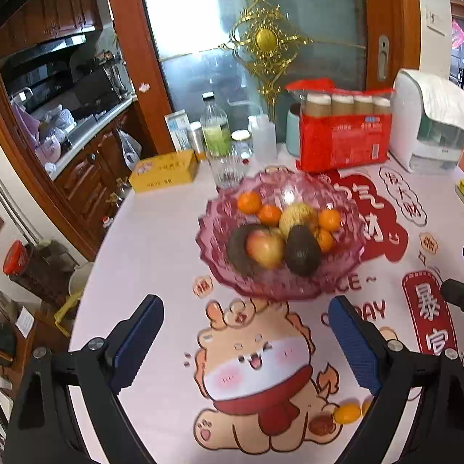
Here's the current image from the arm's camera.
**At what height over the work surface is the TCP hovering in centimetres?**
I'd estimate 21.2 centimeters.

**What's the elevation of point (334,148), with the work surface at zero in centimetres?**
It's 7.2 centimeters up.

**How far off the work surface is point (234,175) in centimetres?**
Its height is 1.6 centimeters.

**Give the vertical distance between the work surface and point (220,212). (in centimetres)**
It's 5.2 centimeters up.

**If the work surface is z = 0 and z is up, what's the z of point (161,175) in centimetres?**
It's 3.8 centimeters up.

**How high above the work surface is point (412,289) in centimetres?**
It's 0.0 centimeters up.

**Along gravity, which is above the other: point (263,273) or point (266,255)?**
It's point (266,255).

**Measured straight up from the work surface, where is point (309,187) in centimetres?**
Its height is 5.3 centimeters.

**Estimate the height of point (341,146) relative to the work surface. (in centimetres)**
It's 7.6 centimeters up.

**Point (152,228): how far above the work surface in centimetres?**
Its height is 0.0 centimeters.

